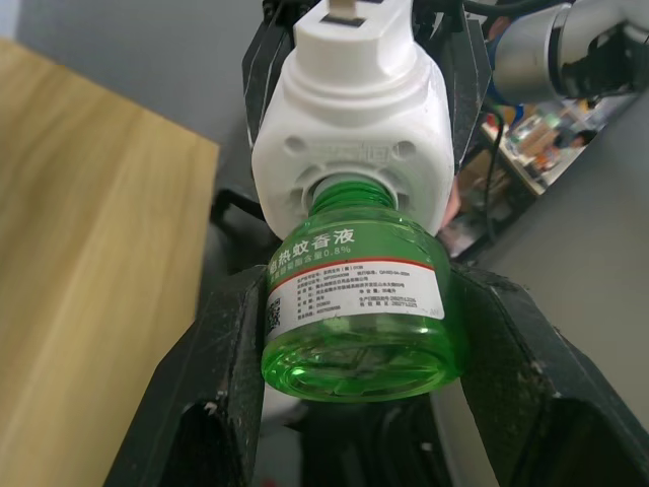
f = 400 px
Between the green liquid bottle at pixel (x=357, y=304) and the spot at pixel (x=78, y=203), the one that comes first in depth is the green liquid bottle at pixel (x=357, y=304).
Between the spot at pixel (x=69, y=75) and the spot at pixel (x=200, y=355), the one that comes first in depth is the spot at pixel (x=200, y=355).
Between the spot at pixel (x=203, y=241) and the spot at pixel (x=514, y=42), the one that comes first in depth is the spot at pixel (x=514, y=42).
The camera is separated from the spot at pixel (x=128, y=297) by 343 mm.
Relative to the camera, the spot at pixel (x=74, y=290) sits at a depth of 320 mm.
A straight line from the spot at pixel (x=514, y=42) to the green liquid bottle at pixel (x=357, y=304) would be 306 mm long.
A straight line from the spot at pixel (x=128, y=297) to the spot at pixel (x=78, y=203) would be 110 mm long.
